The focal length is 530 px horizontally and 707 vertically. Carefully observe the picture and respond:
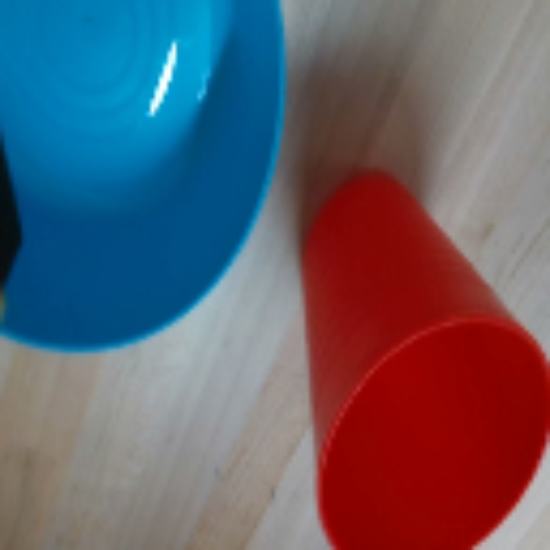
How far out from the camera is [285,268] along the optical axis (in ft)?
0.733

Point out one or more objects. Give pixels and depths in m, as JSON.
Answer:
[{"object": "cup", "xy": [418, 375], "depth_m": 0.211}, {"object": "bowl", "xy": [131, 174], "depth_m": 0.190}]

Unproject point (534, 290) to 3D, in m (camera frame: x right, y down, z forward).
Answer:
(0.120, 0.006, 0.248)

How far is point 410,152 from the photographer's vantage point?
210mm

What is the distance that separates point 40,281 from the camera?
6.61 inches

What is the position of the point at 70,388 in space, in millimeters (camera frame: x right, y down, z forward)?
(-89, 37, 233)

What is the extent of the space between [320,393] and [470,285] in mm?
49

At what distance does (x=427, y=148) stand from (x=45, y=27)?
14.0 cm

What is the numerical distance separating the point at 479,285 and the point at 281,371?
0.113 metres

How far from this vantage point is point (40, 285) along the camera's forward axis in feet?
0.548

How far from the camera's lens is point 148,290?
17.0 cm

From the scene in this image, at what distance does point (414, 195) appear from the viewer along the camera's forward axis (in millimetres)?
218

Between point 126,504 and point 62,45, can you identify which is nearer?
point 62,45

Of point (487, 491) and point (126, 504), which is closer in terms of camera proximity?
point (487, 491)

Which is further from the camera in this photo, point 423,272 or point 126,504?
point 126,504

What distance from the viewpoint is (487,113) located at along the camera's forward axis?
0.208 m

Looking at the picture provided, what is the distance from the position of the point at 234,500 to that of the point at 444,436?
0.408ft

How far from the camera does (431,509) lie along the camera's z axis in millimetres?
184
